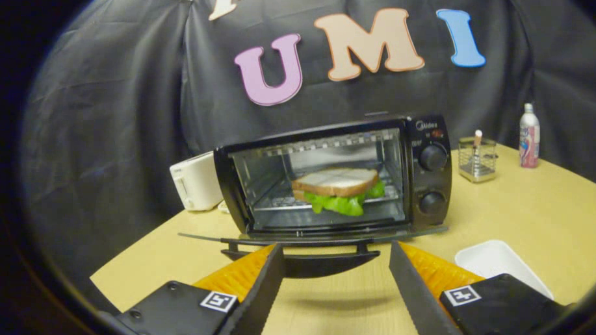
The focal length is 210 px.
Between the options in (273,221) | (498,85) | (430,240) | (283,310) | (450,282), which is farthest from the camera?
(498,85)

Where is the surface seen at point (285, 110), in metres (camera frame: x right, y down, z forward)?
(-0.053, -0.248, 0.782)

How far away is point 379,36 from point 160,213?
47.63 inches

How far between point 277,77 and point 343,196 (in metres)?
0.662

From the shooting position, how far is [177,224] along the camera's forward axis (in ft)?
1.806

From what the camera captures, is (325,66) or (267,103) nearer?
(325,66)

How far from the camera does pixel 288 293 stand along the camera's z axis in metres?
0.226

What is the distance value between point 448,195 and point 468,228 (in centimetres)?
8.9

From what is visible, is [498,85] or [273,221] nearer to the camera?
[273,221]

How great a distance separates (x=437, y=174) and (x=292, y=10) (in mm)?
862

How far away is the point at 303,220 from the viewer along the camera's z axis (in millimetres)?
352

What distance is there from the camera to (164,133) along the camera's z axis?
2.799 feet

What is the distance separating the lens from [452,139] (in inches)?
24.41

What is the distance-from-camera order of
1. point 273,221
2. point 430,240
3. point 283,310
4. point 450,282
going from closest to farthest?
point 450,282 → point 283,310 → point 430,240 → point 273,221

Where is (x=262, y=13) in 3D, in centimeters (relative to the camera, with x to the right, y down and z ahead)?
(-19.6, -74.6, 66.6)

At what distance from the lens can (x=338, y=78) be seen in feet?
2.210

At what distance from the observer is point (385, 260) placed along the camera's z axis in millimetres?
248

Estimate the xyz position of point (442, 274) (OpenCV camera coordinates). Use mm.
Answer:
(72, 66, 79)

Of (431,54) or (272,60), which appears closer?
(431,54)

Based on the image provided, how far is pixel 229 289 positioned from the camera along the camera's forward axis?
3.39 inches

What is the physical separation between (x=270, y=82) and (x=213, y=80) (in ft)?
0.977

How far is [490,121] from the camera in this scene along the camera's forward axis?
537 millimetres

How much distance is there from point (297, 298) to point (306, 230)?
0.132 metres
